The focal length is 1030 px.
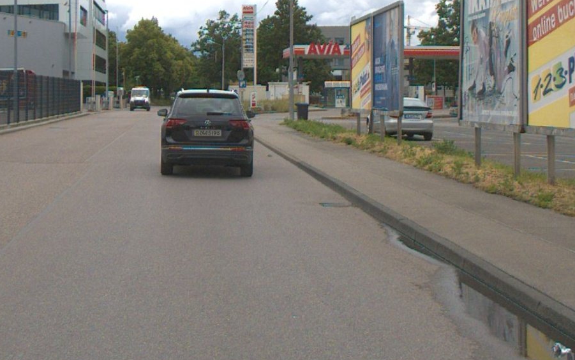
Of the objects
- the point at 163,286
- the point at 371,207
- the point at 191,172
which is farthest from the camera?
the point at 191,172

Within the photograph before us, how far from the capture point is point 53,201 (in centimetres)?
1452

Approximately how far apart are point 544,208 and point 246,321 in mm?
7277

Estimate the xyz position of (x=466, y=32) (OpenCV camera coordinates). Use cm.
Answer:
(351, -275, 2039)

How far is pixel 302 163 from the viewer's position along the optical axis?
918 inches

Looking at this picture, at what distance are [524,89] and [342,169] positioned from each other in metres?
4.68

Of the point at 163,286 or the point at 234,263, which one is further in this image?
the point at 234,263

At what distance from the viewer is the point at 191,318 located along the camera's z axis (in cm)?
712

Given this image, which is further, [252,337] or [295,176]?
[295,176]

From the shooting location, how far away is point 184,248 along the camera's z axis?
1041cm

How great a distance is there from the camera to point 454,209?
1345 centimetres

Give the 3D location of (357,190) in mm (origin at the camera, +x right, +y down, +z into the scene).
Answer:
(1089, 144, 16286)

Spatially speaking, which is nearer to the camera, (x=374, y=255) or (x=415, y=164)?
(x=374, y=255)

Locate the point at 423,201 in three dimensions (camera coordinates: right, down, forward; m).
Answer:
(1.86, 0.27, 14.48)

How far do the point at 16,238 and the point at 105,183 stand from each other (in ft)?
22.6

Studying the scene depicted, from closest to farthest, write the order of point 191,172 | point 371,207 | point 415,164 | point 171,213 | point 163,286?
point 163,286, point 171,213, point 371,207, point 191,172, point 415,164

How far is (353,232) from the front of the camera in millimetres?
12209

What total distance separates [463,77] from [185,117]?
559 centimetres

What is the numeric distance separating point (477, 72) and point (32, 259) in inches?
474

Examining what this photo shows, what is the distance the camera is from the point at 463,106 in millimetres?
20450

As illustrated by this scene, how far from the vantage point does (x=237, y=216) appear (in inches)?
525

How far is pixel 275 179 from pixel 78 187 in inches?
159

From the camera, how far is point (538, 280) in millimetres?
8462
